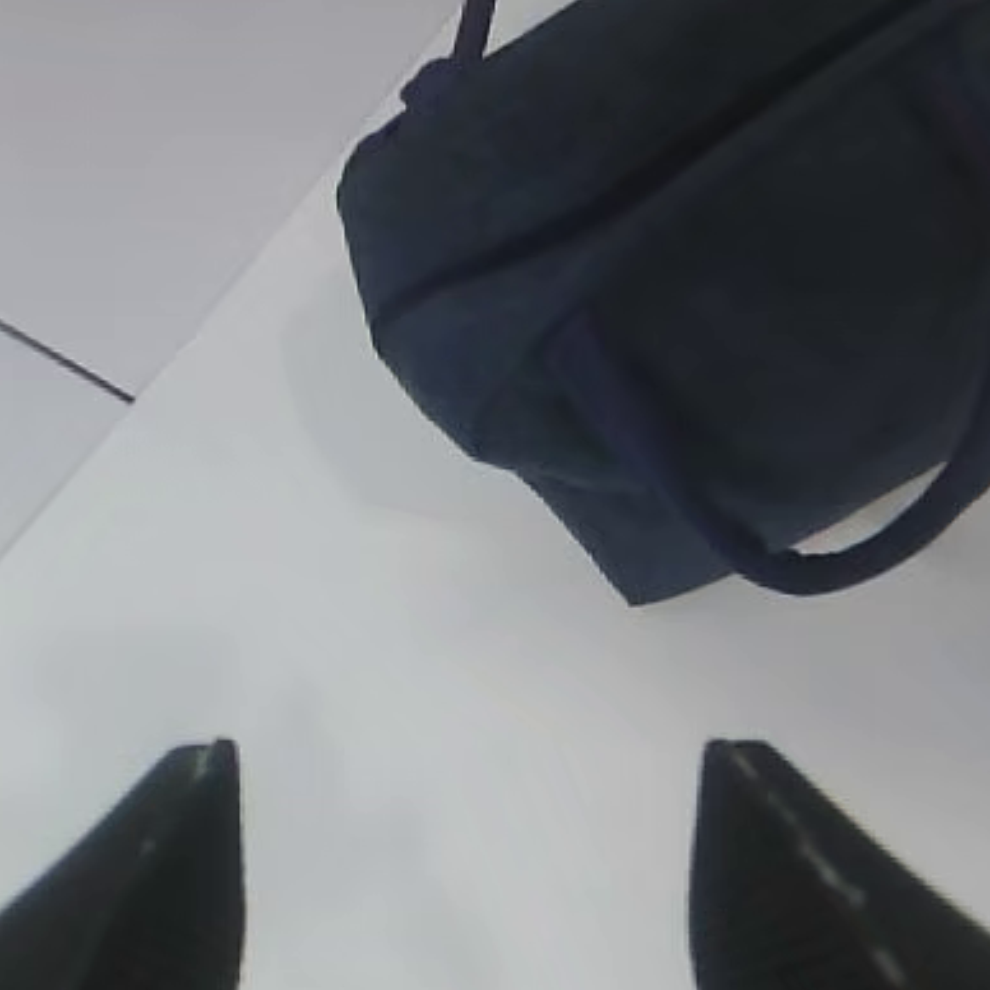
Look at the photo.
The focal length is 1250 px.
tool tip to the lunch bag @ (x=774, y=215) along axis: 23.1 cm
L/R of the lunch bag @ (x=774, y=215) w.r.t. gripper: right
